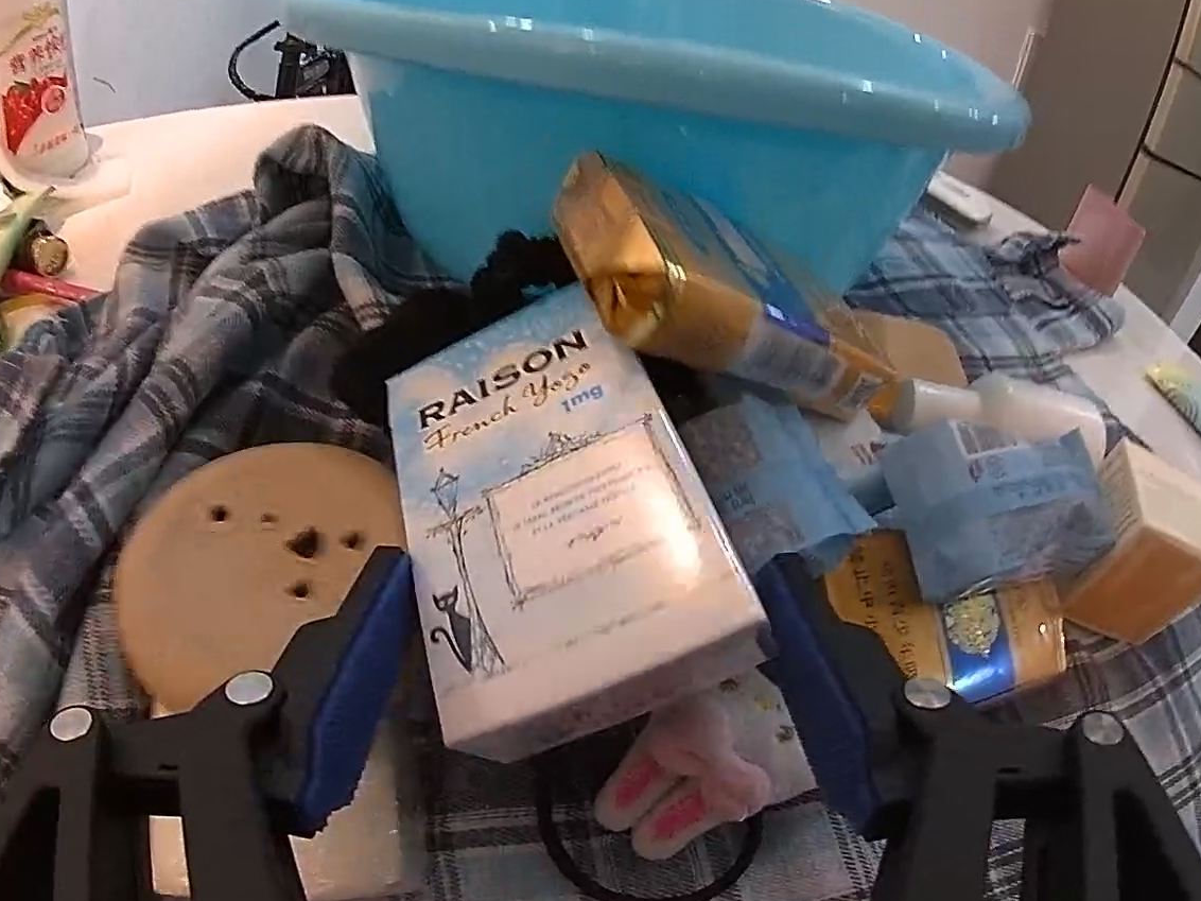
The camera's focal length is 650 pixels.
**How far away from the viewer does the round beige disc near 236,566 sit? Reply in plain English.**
The distance from the camera to the round beige disc near 236,566 is 4.9 in.

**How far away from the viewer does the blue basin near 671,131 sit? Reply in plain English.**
The distance from the camera to the blue basin near 671,131 is 5.8 in.

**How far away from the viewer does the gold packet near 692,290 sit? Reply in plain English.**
The distance from the camera to the gold packet near 692,290 is 4.7 in.

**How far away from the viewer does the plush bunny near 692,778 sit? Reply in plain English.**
The distance from the camera to the plush bunny near 692,778 is 4.5 in.

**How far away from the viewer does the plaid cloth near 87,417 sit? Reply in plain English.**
The distance from the camera to the plaid cloth near 87,417 is 6.1 in.

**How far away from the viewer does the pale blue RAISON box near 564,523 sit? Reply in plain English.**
The distance from the camera to the pale blue RAISON box near 564,523 is 4.3 in.

